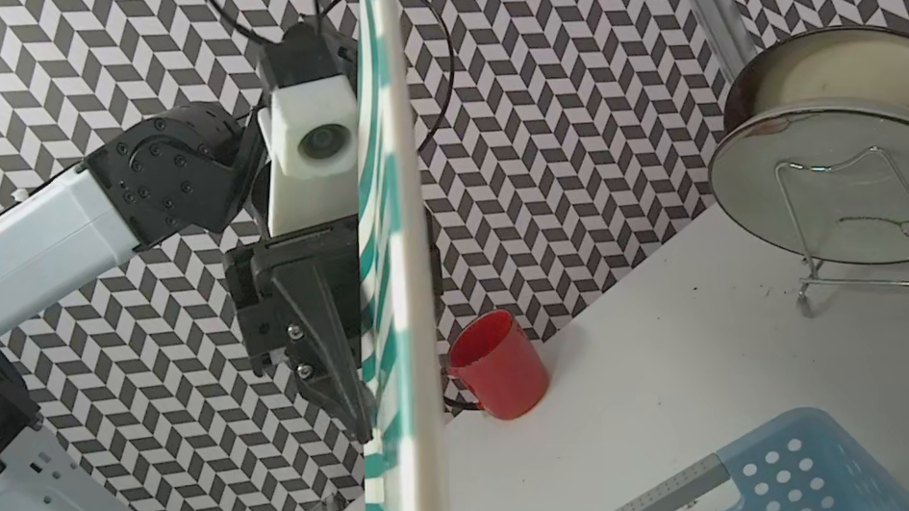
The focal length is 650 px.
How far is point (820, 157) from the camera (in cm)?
45.6
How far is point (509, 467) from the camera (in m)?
0.61
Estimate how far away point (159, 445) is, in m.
0.77
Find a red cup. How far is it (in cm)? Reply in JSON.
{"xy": [500, 368], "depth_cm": 65.5}
